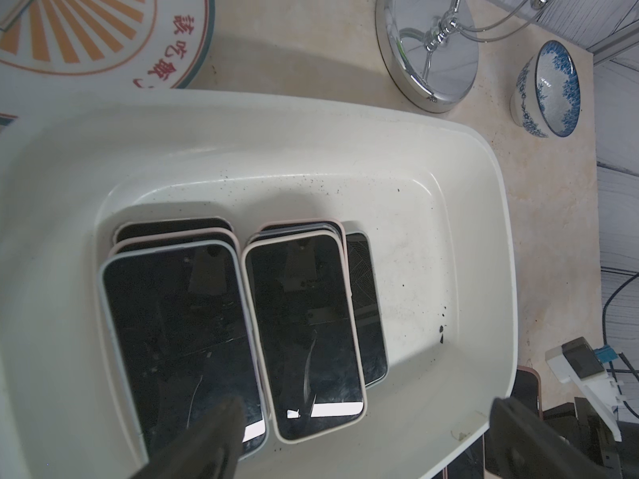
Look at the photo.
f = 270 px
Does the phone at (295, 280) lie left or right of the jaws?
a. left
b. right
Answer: a.
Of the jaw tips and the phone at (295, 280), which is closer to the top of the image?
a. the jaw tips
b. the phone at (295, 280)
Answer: b.
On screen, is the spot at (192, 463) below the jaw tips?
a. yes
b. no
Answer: a.
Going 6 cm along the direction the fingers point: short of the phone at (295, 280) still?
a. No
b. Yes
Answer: b.
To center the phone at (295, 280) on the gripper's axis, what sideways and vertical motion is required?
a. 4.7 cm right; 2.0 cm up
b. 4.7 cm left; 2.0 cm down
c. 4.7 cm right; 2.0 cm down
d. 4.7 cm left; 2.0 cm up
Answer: b.
